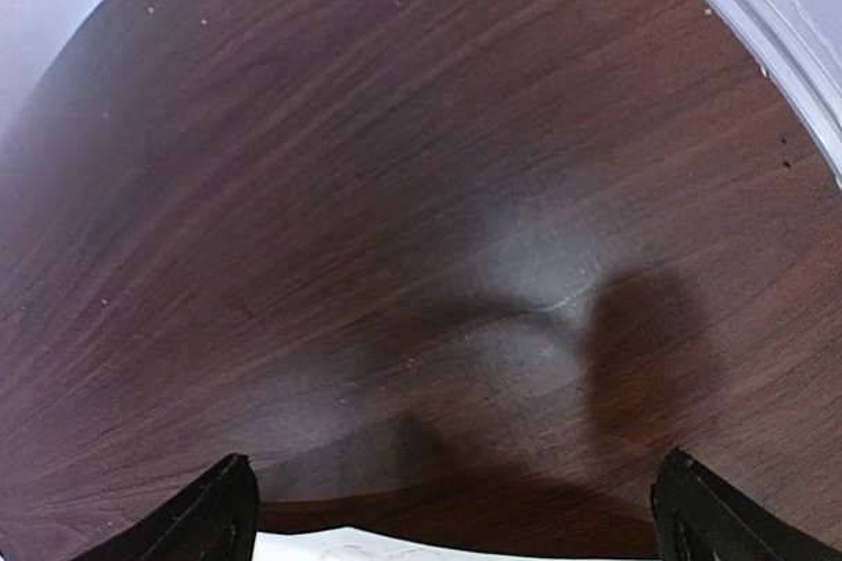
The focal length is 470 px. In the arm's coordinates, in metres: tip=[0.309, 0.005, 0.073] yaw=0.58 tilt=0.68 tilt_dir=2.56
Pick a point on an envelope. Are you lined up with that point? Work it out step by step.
Envelope: pixel (417, 554)
Where the gripper would land if lowered vertically: (517, 429)
Offset right in the picture: about -0.037 m
Offset up in the picture: about -0.053 m
Picture right, in the arm's axes = (cos(yaw), sin(yaw)) = (cos(0.58), sin(0.58)) = (0.836, 0.548)
Picture up, in the arm's axes = (-sin(yaw), cos(yaw)) = (-0.548, 0.836)
Move = offset right * picture right + offset up * picture up = -0.037 * (0.836, 0.548) + (-0.053) * (-0.548, 0.836) = (-0.002, -0.065) m
New position = tip + move = (0.309, 0.005) + (-0.002, -0.065) = (0.307, -0.060) m
Distance to move = sqrt((-0.002)^2 + (-0.065)^2) = 0.065 m
Lined up (within 0.02 m)? 0.065 >= 0.02, so no
